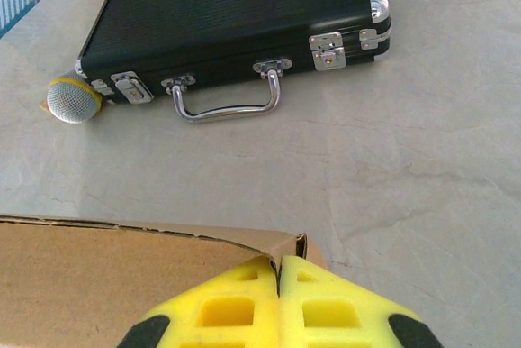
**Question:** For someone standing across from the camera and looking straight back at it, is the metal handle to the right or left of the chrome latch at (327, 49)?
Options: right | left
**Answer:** right

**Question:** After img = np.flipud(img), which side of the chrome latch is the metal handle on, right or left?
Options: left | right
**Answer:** left

